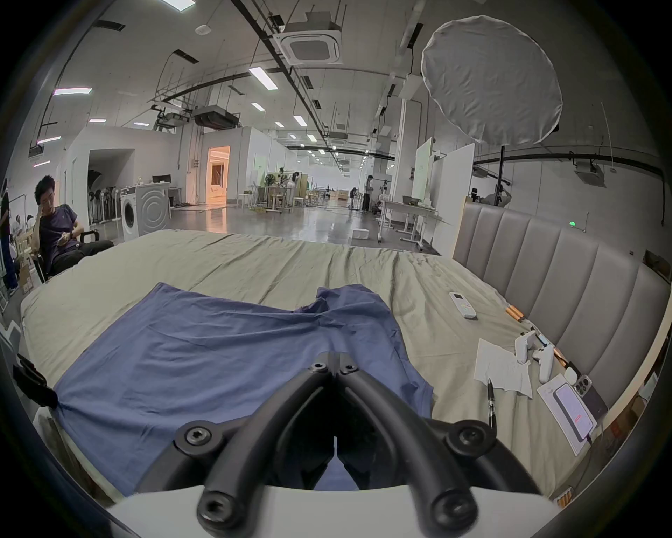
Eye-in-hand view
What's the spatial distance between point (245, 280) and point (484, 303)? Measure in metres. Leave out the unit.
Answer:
0.796
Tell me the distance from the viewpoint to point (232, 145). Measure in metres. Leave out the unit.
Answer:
5.669
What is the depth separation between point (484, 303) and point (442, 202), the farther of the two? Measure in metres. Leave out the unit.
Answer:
2.437
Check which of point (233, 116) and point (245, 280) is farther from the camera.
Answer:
point (233, 116)
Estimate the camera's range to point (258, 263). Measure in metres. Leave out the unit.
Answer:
0.675
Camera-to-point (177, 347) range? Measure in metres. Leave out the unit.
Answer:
0.269
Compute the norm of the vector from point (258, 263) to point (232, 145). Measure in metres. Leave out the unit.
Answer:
7.577
